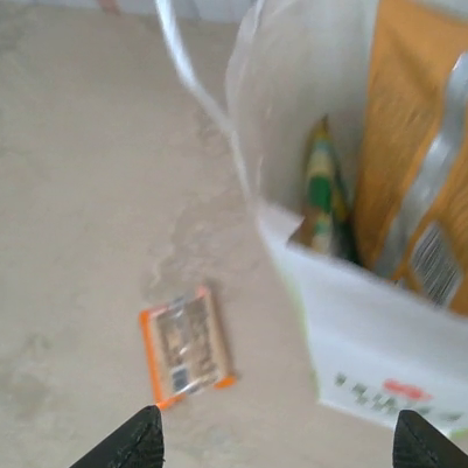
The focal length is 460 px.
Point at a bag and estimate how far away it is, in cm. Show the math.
Location: (186, 347)
Edges: (146, 356), (226, 336)
Size in the image = √((226 − 146)² + (356 − 336)²) = 82 px
Physical size ≈ 7.9 cm
Distance = focal length × physical size ÷ size in the image = 460 × 7.9 ÷ 82 = 44.3 cm
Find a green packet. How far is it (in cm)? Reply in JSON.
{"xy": [323, 193], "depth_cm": 27.9}
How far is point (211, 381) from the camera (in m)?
0.410
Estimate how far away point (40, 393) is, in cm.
44.9
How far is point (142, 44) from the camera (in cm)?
60.7
